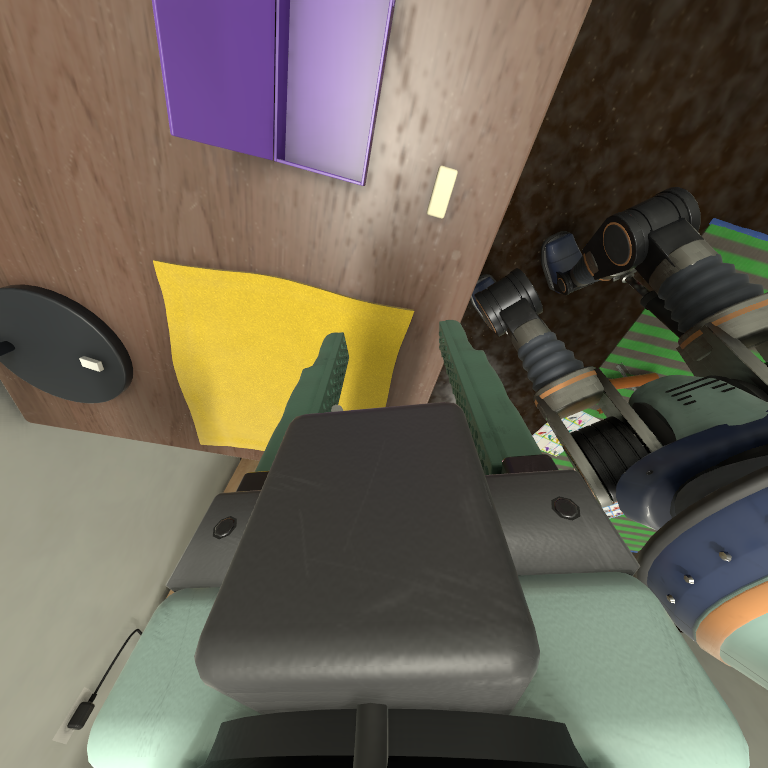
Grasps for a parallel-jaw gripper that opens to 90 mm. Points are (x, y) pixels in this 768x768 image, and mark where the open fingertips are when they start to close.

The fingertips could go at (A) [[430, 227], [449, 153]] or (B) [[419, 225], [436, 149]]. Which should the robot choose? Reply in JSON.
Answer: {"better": "A", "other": "slips"}

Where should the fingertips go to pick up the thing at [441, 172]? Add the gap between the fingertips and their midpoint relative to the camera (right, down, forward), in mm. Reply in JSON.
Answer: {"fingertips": [[418, 187], [461, 198]], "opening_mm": 39, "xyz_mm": [49, -165, 252]}

